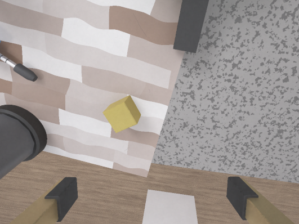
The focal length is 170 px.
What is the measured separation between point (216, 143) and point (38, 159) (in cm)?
170.3

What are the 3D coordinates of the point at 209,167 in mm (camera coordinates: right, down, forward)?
(94, 87, 265)

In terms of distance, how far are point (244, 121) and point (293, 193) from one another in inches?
65.77

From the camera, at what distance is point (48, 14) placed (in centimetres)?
21.1

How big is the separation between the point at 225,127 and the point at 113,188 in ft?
5.089

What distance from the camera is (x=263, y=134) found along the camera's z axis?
0.765 feet

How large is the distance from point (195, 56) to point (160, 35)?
4.7cm

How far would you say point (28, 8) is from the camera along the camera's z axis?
0.211 metres

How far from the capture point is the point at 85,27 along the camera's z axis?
0.693ft

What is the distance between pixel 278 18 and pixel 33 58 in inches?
11.45

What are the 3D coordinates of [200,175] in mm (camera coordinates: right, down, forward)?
(424, 520, 1394)

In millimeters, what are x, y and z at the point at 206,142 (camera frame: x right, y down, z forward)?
(83, 45, 249)

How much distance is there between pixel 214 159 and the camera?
0.258 meters

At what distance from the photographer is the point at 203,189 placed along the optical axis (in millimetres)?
1446

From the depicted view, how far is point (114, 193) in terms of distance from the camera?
62.60 inches

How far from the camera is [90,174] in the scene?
1534 mm

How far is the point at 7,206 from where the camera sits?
72.54 inches
